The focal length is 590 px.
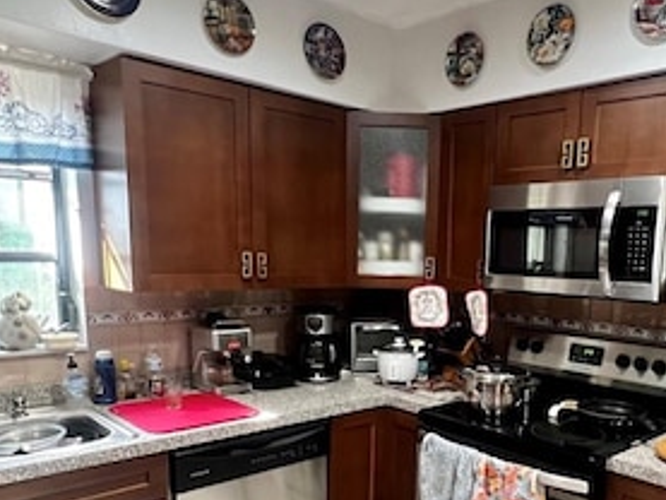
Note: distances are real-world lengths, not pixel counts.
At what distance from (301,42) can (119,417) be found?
1630mm

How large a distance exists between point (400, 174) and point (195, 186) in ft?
2.99

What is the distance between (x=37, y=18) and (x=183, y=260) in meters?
0.83

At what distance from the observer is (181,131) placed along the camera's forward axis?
2.41 m

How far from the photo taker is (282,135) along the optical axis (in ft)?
8.68

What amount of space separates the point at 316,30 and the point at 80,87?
0.93m

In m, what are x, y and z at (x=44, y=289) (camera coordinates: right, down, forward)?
(-1.08, 0.19, 2.55)

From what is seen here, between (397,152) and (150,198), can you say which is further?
(397,152)

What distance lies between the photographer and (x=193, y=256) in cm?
241

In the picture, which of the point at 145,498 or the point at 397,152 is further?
the point at 397,152

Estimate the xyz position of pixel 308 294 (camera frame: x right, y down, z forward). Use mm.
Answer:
(-92, 250, 3038)

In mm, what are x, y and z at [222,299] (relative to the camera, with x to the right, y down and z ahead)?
(-467, 254, 2817)

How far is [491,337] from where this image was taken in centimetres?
272

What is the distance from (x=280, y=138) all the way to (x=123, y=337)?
1.03 m

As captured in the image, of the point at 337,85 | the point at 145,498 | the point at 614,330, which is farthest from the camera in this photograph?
the point at 337,85

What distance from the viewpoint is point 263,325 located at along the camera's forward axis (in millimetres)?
2888

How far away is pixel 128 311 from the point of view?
8.50 feet

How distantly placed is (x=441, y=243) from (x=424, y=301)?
27 centimetres

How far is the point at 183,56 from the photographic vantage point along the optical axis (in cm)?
237

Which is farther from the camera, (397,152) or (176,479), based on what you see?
(397,152)

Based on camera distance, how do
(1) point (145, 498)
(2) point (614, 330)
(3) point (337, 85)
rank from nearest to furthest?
(1) point (145, 498) → (2) point (614, 330) → (3) point (337, 85)

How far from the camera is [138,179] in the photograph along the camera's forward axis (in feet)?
7.58

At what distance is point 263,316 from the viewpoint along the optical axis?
289 centimetres
